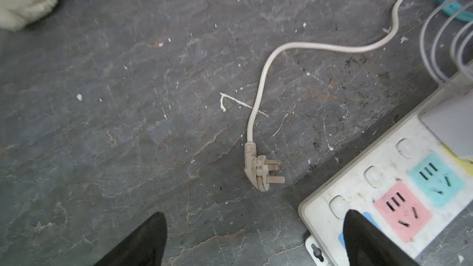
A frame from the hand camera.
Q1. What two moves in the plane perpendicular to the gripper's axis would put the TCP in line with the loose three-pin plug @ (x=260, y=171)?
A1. 6 mm to the right, 38 mm down

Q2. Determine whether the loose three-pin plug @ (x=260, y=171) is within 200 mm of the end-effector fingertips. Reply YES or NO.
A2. YES

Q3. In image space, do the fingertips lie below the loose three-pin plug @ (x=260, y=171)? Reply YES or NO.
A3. YES

